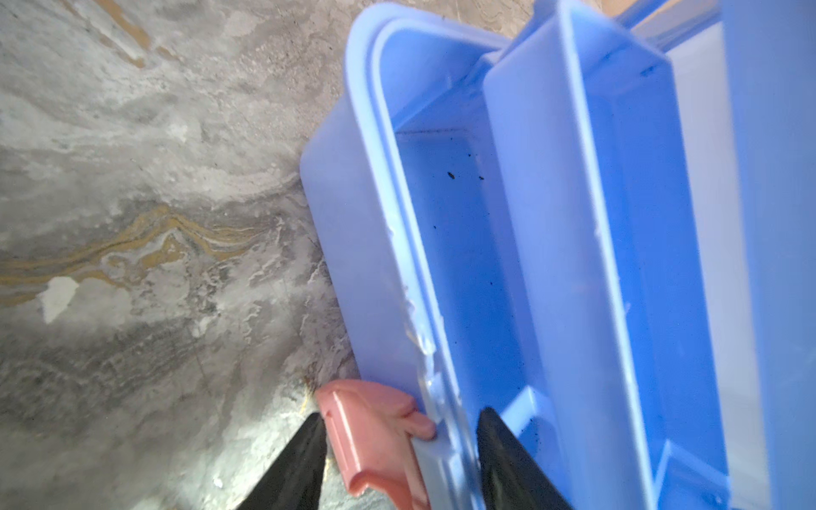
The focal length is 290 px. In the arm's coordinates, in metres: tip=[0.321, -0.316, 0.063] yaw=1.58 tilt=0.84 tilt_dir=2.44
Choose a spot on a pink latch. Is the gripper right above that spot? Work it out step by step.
Pink latch: at (366, 424)
Going straight down, the gripper lands at: (398, 428)
Gap right in the picture ≈ 0.006 m, after correcting for the viewing angle (in raw pixels, the point is left of the landing spot)
Gap up in the picture ≈ -0.009 m
Picture right, in the arm's axes = (cos(yaw), sin(yaw)) = (cos(1.58), sin(1.58)) = (-0.009, 1.000)
Picture up, in the arm's axes = (-sin(yaw), cos(yaw)) = (-1.000, -0.009)
Move = gap right · picture right + gap up · picture up = 0.006 · (-0.009, 1.000) + (-0.009) · (-1.000, -0.009) = (0.009, 0.006) m
Goal = tip + move = (0.321, -0.316) + (0.009, 0.006) = (0.330, -0.310) m
Length of the move = √(0.009² + 0.006²) = 0.011 m
Lined up (within 0.02 m)? 0.011 < 0.02, so yes
